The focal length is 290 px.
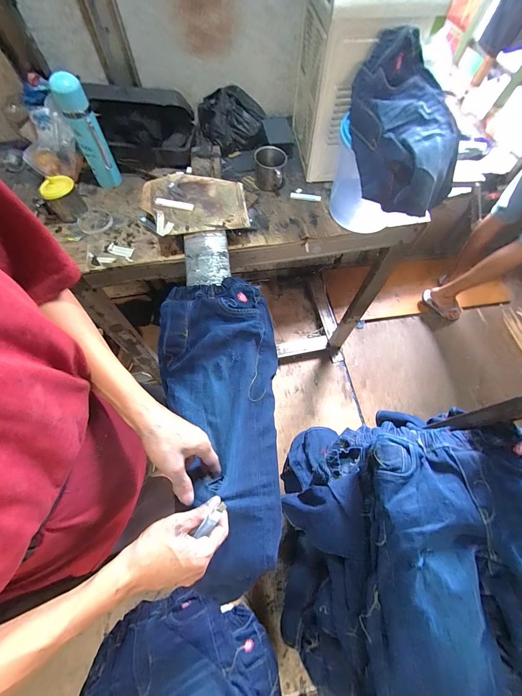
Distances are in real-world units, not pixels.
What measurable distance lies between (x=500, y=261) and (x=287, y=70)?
1238 mm

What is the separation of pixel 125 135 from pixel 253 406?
2.518 ft

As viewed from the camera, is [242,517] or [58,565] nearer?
[58,565]

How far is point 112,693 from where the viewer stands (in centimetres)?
63.5

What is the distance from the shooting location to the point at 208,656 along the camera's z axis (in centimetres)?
64.6

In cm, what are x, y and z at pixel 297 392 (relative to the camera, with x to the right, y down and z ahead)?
(18.4, 22.6, 146.1)

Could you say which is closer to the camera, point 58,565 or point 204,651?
point 58,565

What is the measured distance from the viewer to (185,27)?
77.4cm

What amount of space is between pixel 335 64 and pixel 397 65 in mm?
161

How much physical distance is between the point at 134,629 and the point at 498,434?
96.8 cm

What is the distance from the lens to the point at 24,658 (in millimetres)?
260

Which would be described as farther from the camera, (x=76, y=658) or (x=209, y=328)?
(x=76, y=658)

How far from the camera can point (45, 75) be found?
75.0cm

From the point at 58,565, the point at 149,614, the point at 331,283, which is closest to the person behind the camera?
the point at 58,565

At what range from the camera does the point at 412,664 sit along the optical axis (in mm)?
491

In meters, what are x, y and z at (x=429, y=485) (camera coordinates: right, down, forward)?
(0.322, 0.262, 0.548)

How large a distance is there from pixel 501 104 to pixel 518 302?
1083mm

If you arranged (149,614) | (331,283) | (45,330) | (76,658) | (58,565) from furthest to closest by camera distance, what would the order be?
(331,283)
(76,658)
(149,614)
(58,565)
(45,330)

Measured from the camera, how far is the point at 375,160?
1.764 feet

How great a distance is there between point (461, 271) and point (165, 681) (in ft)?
6.662

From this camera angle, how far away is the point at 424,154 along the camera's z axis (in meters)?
0.527

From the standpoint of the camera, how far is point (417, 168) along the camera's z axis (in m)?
0.529

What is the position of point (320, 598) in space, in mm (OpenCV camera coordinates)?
(166, 698, 801)
